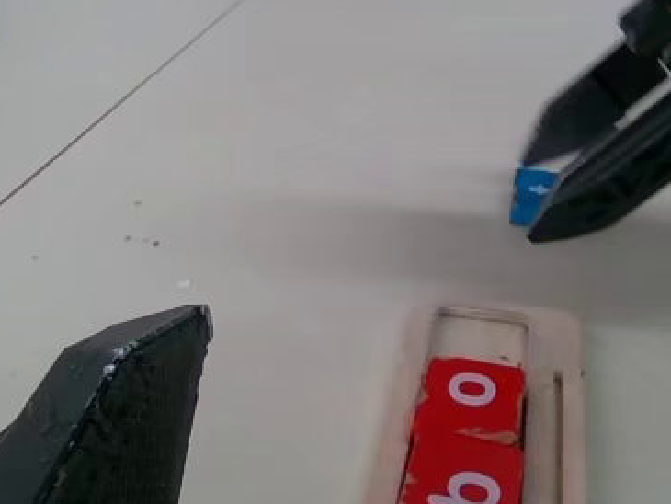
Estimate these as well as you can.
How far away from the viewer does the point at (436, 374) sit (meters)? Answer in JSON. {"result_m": 0.220}
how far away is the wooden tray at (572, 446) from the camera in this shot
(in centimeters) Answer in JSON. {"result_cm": 20.3}
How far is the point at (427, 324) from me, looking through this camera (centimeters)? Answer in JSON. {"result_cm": 24.7}
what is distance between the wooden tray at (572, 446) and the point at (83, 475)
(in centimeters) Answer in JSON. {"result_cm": 16.8}
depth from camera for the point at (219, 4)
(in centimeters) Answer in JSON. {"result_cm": 52.7}
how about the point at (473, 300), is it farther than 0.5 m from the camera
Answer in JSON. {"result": false}
